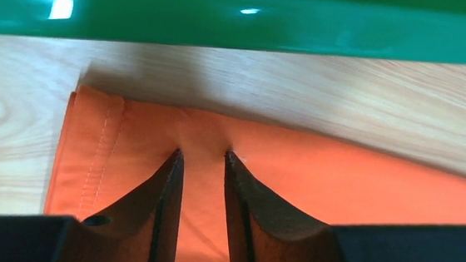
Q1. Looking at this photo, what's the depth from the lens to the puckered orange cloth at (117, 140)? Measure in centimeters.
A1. about 14.0 cm

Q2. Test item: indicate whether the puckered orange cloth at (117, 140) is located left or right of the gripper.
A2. left

